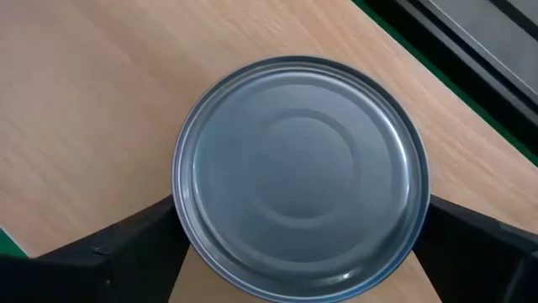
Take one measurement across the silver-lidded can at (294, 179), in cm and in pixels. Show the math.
Real size ≈ 8.3 cm
Opposite edges: (172, 179), (427, 179)
Size in the image = 427 − 172 = 255 px
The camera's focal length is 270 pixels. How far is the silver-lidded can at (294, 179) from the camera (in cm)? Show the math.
Depth = focal length × real size ÷ size in the image = 270 × 8.3 ÷ 255 = 8.8 cm
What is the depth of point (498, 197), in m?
0.141
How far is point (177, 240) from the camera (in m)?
0.089
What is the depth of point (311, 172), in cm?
9.0
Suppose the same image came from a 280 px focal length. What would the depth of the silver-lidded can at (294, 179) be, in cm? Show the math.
Depth = focal length × real size ÷ size in the image = 280 × 8.3 ÷ 255 = 9.1 cm
